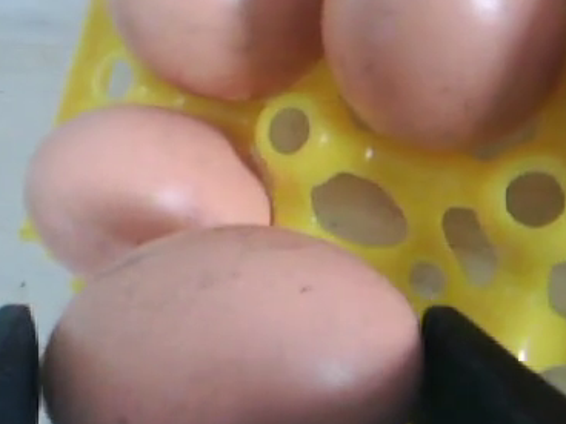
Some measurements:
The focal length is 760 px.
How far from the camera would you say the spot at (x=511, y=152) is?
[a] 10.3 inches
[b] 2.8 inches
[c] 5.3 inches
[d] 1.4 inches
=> [c]
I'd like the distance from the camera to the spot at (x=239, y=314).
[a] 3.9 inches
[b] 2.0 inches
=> [a]
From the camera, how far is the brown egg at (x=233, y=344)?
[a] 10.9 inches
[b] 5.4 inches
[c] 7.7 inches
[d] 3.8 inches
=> [d]
